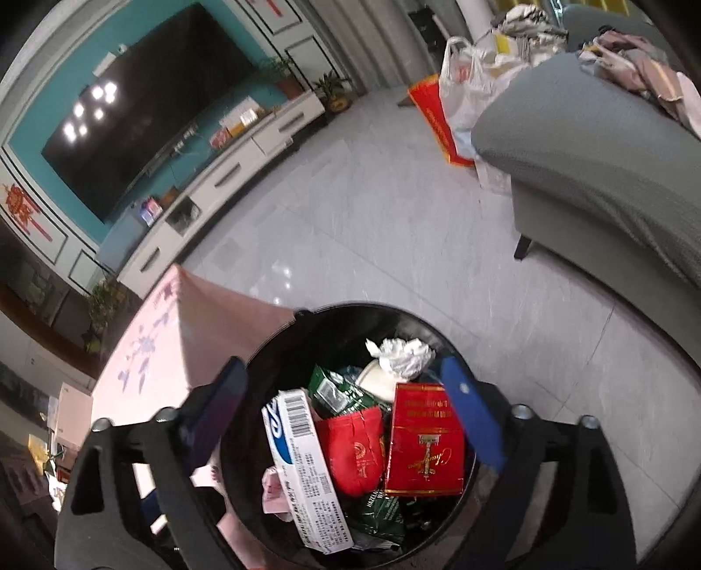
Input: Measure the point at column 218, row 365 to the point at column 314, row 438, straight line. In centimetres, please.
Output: approx. 26.8 centimetres
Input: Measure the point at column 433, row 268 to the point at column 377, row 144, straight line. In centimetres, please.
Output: approx. 92.1 centimetres
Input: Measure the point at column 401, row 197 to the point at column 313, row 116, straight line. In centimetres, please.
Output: approx. 132.3 centimetres
